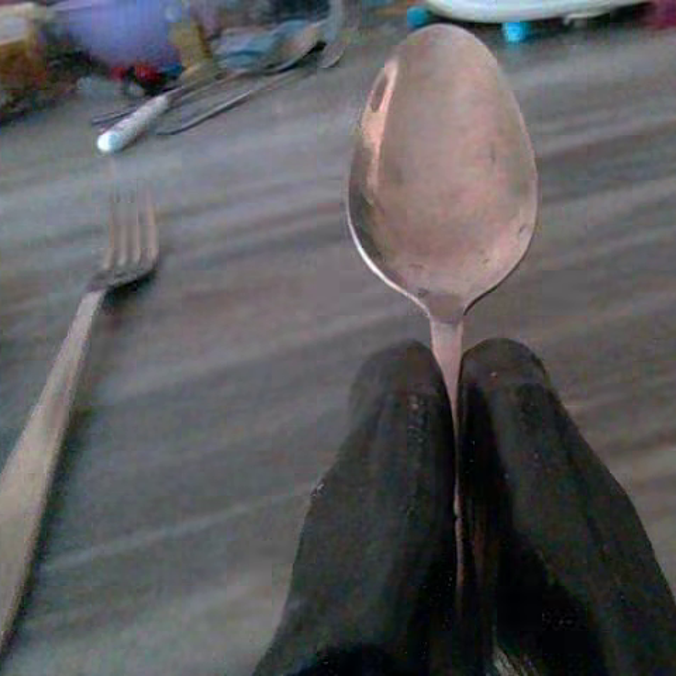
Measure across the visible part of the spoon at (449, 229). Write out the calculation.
Physical size ≈ 4.0 cm
Endpoints: (348, 193), (521, 256)
Size in the image = √((521 - 348)² + (256 - 193)²) = 184 px
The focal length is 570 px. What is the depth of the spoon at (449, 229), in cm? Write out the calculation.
Distance from the camera = focal length × physical size / size in the image = 570 × 4.0 / 184 = 12.4 cm
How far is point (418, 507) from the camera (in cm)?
6.1
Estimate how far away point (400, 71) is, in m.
0.119
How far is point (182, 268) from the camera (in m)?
0.201
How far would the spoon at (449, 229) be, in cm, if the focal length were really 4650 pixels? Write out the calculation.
Distance from the camera = focal length × physical size / size in the image = 4650 × 4.0 / 184 = 101.1 cm
